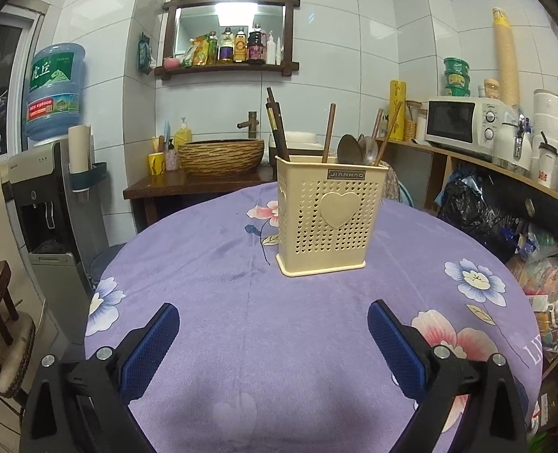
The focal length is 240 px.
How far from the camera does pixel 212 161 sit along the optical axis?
2.770ft

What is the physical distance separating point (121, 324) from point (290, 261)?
23.0 centimetres

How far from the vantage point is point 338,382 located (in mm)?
171

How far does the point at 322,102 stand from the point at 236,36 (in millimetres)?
618

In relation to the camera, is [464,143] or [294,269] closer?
[294,269]

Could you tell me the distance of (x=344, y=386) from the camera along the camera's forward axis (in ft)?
0.546

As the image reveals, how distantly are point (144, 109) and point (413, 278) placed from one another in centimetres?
123.7

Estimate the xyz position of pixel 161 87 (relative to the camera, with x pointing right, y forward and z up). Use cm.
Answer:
(-63.9, 101.9, 77.8)

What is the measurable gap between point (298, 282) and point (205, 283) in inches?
4.84

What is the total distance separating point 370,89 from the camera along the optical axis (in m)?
1.207

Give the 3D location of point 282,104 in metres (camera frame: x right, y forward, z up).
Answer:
(0.021, 1.184, 0.676)

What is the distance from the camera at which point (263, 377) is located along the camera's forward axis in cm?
17.5

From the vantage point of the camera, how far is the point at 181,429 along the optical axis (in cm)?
11.9

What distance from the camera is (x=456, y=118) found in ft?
2.443

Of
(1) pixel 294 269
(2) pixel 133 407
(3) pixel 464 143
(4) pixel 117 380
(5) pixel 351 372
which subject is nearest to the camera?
(4) pixel 117 380

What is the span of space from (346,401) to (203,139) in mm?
1295

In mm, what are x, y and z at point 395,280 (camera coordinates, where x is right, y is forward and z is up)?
(171, 311, -78)

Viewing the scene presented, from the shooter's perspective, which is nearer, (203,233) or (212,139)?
(203,233)

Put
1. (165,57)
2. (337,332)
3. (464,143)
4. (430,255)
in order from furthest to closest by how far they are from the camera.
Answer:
(165,57)
(464,143)
(430,255)
(337,332)

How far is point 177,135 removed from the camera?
3.558 feet

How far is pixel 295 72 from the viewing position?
3.669 ft

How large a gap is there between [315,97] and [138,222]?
3.700 feet

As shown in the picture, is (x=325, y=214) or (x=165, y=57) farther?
(x=165, y=57)
